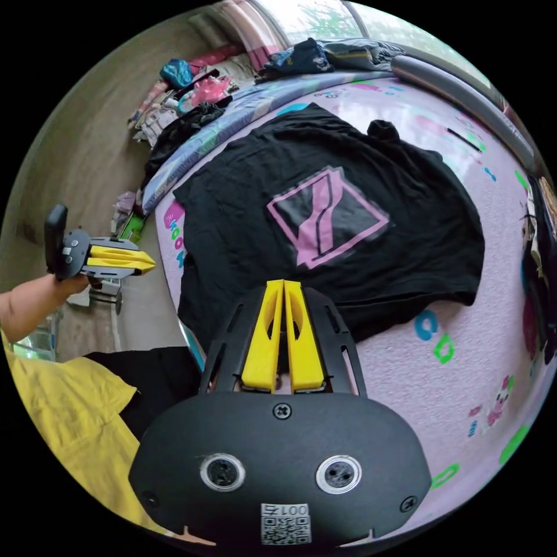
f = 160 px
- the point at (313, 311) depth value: 0.089 m
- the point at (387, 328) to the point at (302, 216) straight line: 0.215 m
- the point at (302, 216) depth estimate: 0.260 m
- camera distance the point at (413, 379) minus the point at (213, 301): -0.117 m
